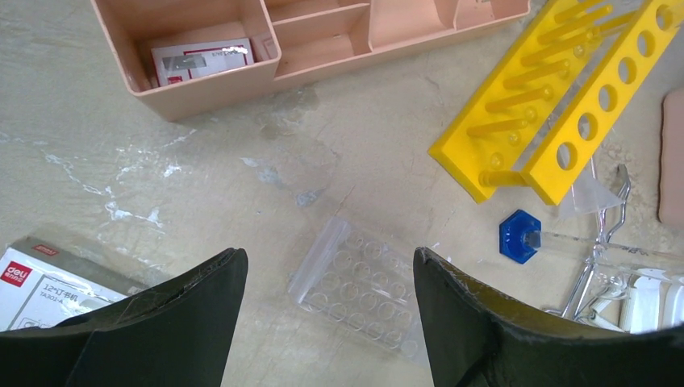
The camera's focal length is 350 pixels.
Q1. Which side of the image, left or right, is farther from the white box at (186,62)?
A1. right

Q2. If this photo were rotated a quarter turn anticlockwise, which part would the white box at (186,62) end up in, top or bottom?
A2. bottom

